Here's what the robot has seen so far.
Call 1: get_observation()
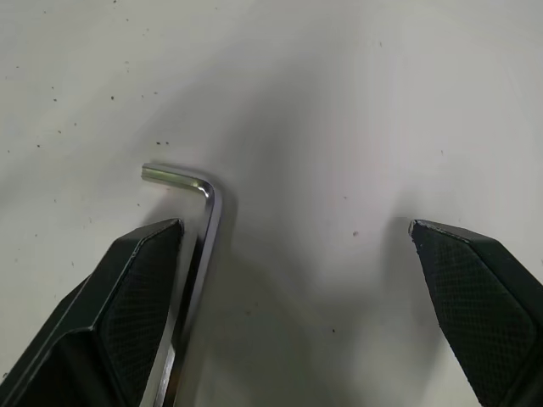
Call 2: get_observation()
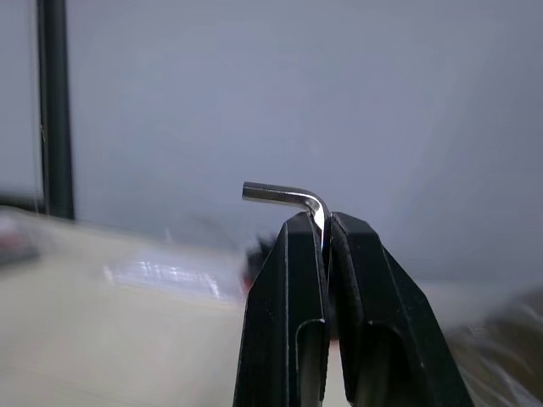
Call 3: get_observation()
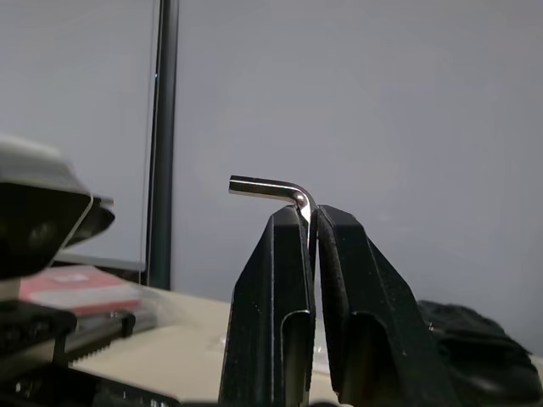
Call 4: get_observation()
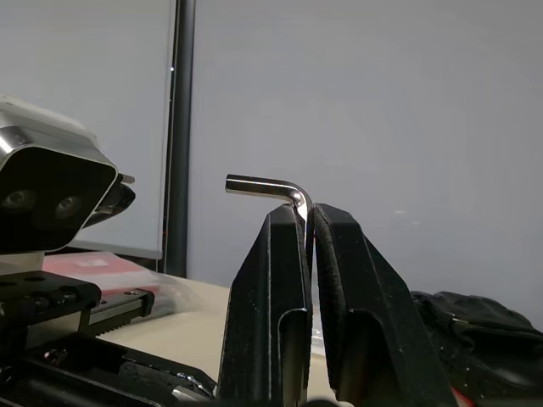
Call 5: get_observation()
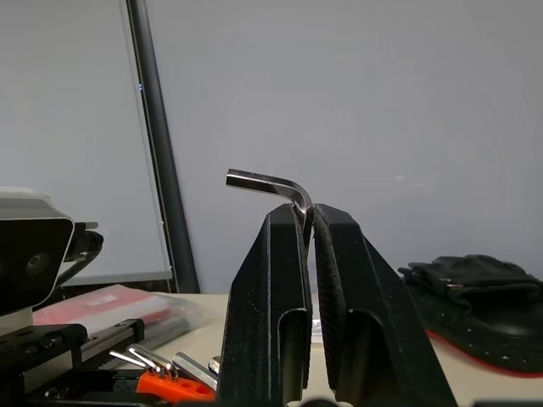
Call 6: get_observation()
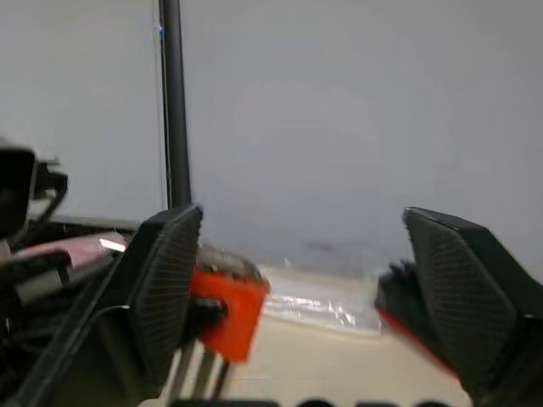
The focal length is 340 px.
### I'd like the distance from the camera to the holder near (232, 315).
13.4 centimeters

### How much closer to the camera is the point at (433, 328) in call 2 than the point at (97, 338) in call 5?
9.6 centimeters

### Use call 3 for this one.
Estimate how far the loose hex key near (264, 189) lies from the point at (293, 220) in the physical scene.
2.4 centimeters

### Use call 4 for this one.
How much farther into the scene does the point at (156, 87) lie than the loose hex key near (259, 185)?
72.8 centimeters

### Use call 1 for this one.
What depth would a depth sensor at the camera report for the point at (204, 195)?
10.8 centimeters

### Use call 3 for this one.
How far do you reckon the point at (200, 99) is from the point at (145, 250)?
41.1 centimeters

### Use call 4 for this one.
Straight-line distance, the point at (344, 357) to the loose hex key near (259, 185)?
5.8 centimeters

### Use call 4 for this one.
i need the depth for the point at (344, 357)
6.3 centimeters

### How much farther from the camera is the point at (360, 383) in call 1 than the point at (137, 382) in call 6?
3.2 centimeters

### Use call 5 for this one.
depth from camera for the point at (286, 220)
8.1 centimeters

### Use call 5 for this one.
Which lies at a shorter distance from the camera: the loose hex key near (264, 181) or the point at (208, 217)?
The loose hex key near (264, 181)

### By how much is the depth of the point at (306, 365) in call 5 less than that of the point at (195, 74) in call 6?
74.8 centimeters

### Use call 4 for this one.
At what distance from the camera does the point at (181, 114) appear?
84.8 centimeters

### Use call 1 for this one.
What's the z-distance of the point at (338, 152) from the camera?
11.7 centimeters

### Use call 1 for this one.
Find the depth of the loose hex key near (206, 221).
10.5 centimeters

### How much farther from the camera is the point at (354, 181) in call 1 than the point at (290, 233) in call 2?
3.8 centimeters

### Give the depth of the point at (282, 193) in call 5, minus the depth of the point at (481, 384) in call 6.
3.7 centimeters

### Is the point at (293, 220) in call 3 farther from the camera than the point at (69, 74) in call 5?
No

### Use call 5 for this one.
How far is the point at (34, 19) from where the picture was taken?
83.4 centimeters

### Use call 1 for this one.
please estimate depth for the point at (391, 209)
11.4 centimeters

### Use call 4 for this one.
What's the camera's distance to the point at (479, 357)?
38.2 centimeters

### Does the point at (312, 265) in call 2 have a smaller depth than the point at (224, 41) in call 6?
Yes

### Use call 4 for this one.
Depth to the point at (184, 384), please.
11.2 centimeters

